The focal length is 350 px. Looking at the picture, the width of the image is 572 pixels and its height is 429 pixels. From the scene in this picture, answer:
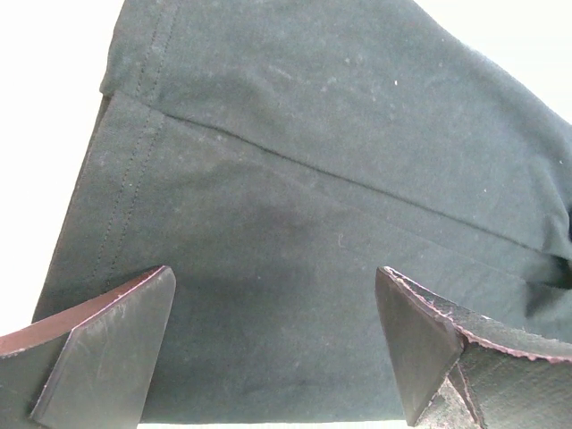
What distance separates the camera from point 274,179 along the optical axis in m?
0.167

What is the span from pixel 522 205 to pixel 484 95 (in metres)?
0.097

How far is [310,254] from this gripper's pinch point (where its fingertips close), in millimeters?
40

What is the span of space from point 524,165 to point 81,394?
0.316m

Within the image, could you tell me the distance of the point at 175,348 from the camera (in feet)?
0.484

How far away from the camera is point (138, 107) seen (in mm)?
137

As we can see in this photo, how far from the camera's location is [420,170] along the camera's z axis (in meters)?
0.221

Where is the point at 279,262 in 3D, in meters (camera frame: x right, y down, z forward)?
(-0.006, 0.022, 0.174)

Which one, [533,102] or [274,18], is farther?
[533,102]

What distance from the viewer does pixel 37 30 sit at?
0.417 feet

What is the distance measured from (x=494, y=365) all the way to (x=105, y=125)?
0.467ft

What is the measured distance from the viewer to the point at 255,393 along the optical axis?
169 mm

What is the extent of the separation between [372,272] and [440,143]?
0.322 feet

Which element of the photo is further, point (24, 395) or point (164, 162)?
point (164, 162)

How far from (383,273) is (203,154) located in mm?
90

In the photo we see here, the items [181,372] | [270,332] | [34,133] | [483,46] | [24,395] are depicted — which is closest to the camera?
[24,395]

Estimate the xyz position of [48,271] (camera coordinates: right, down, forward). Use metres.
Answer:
(-0.090, 0.020, 0.127)

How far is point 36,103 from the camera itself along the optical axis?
0.418 ft

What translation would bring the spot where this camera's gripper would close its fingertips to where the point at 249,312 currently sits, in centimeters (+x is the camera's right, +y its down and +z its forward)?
(-1.2, 2.1, 1.9)

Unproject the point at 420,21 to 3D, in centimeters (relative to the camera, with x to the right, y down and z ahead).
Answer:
(7.6, -11.6, 20.5)

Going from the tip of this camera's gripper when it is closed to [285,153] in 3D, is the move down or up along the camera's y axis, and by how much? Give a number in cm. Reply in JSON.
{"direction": "up", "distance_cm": 5.6}

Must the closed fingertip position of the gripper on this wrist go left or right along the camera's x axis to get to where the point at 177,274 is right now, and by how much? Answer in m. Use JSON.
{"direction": "left", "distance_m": 0.040}

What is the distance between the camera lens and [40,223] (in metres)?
0.128

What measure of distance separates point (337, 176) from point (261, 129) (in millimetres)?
51

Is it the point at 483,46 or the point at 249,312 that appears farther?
the point at 483,46

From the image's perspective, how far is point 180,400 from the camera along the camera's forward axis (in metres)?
0.150

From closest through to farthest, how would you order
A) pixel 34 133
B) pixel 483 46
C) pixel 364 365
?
pixel 34 133 < pixel 364 365 < pixel 483 46
